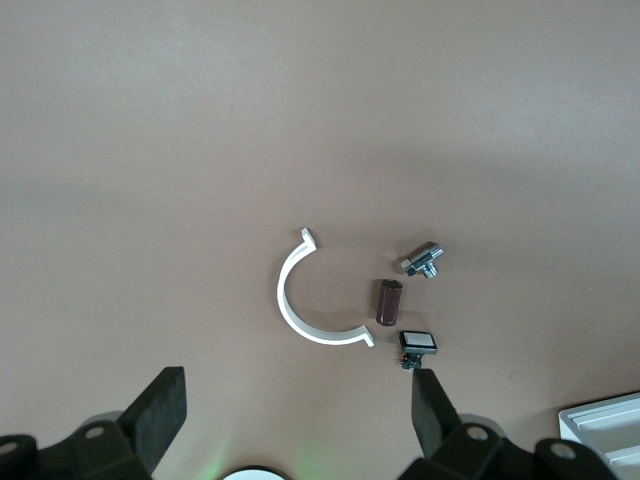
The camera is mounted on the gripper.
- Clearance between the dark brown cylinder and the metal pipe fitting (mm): 21
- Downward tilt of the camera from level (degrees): 71
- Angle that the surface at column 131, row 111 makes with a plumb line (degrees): 90
